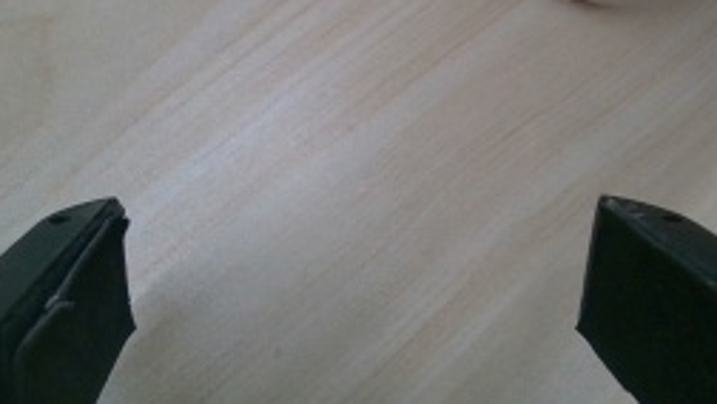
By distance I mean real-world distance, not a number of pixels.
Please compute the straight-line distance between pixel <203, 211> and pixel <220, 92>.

29 mm.

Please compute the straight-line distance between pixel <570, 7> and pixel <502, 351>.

93 mm.

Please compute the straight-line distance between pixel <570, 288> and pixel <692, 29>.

85 mm.

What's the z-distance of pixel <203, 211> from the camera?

134 mm.

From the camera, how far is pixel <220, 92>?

143 mm.

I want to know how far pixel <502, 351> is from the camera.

140 mm.

